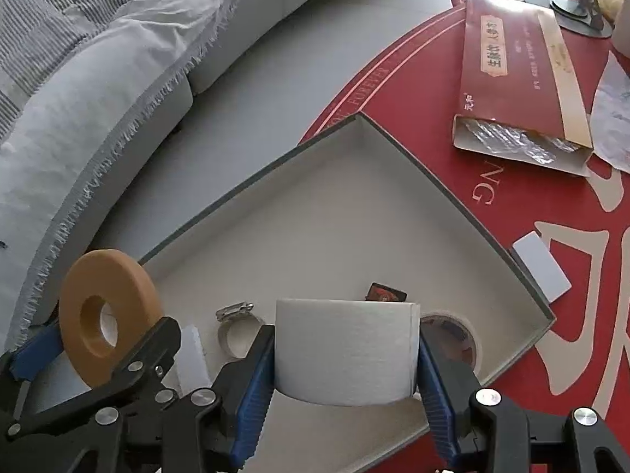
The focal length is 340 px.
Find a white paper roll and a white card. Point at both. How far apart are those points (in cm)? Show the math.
White paper roll: at (343, 348), depth ≈ 9.1 cm
White card: at (542, 266), depth ≈ 20.2 cm
Difference in the image plane ≈ 13.6 cm
Depth difference = 20.2 - 9.1 = 11.1 cm
Total distance = √(difference in the image plane² + depth difference²) = √(13.6² + 11.1²) = 17.6 cm
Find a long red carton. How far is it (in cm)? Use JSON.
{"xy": [518, 64], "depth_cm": 26.8}
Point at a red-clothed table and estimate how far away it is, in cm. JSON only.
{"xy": [616, 310], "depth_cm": 18.6}
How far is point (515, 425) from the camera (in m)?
0.062
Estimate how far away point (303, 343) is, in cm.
9.2
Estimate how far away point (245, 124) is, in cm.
95.4
